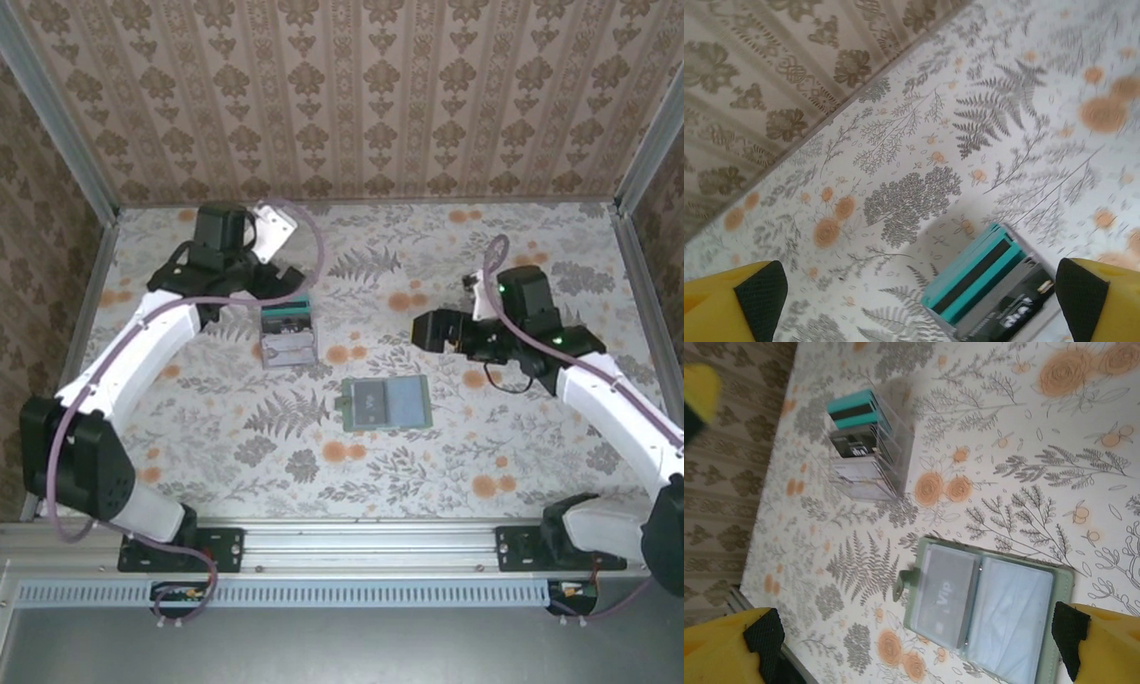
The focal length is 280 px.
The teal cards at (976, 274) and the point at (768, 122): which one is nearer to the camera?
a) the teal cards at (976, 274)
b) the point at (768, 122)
a
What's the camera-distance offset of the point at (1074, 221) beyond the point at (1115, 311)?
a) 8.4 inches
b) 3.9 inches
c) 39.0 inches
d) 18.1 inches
a
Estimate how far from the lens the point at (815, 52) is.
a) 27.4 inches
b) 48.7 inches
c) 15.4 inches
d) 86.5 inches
c
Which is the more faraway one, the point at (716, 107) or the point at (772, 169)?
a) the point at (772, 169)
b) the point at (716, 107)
a
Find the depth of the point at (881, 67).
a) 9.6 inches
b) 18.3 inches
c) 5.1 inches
b
